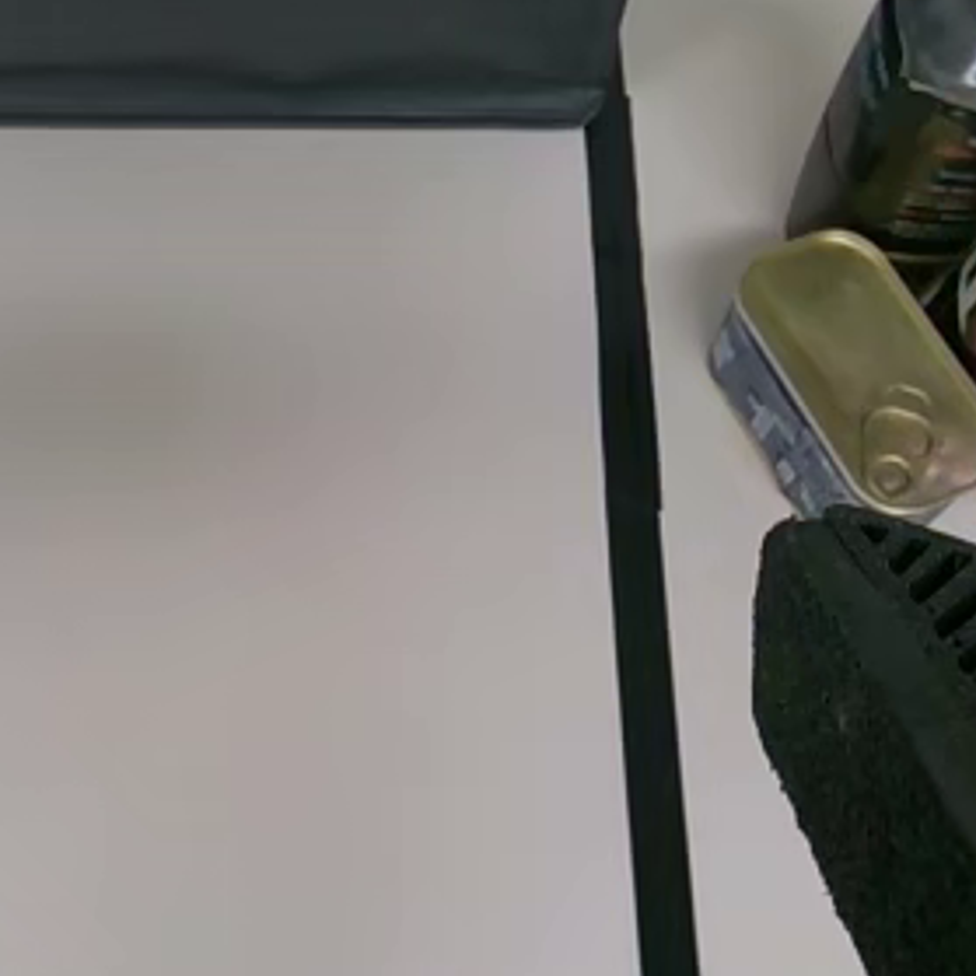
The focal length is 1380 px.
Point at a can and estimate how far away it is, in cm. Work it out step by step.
Position in the image: (830, 365)
Endpoints: (761, 446), (933, 326)
Size in pixels = √((933 − 761)² + (446 − 326)²) = 210 px
Real size ≈ 6.7 cm
Depth = focal length × real size ÷ size in pixels = 1380 × 6.7 ÷ 210 = 44.0 cm
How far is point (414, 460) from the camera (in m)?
0.474
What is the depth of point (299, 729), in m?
0.433
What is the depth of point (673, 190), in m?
0.528
